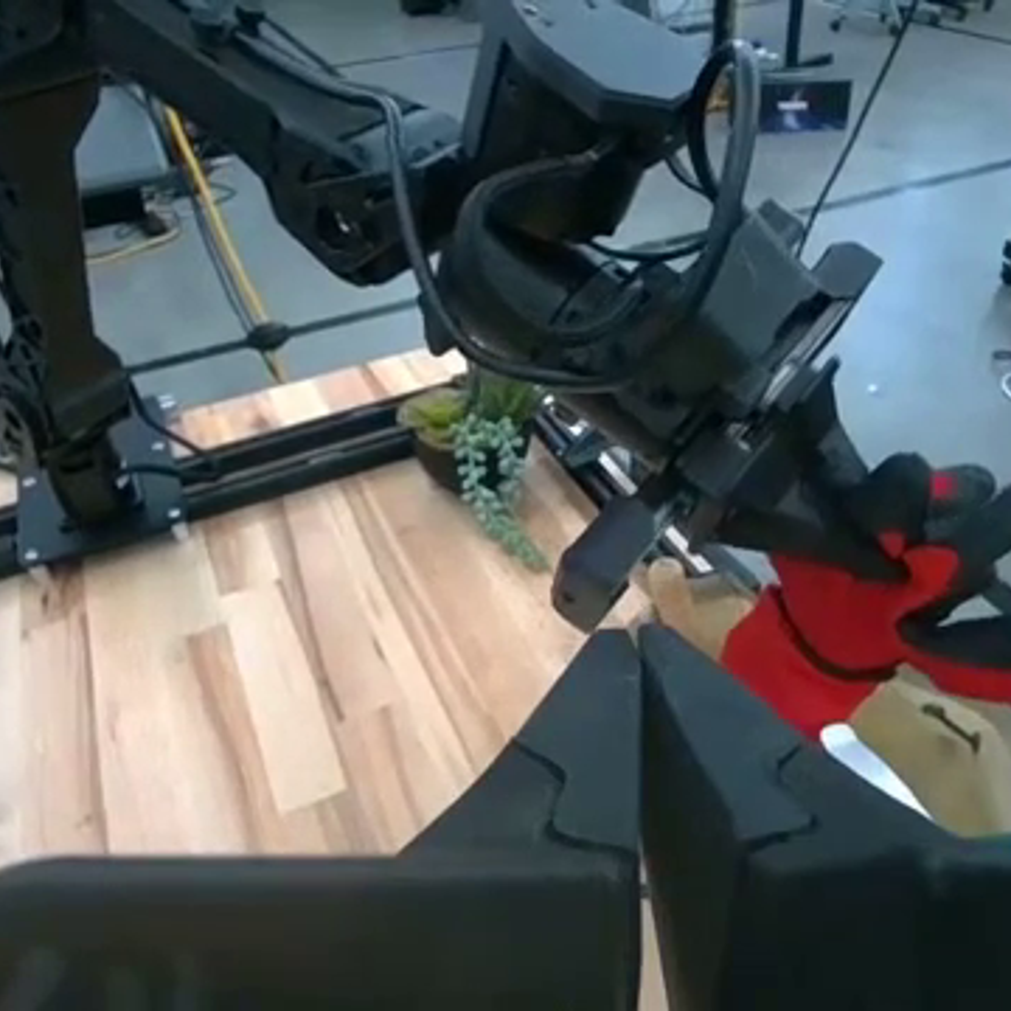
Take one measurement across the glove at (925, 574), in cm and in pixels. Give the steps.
True span ≈ 9.5 cm
Opposite edges: (907, 457), (944, 693)
Span in the image = √((944 - 907)² + (693 - 457)²) = 239 px
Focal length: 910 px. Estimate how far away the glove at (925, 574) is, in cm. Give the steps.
Depth = focal length × true span / span in the image = 910 × 9.5 / 239 = 36.2 cm
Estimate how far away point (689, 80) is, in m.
0.30
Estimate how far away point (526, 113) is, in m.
0.30
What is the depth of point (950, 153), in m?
3.89
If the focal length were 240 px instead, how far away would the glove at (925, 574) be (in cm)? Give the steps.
Depth = focal length × true span / span in the image = 240 × 9.5 / 239 = 9.5 cm
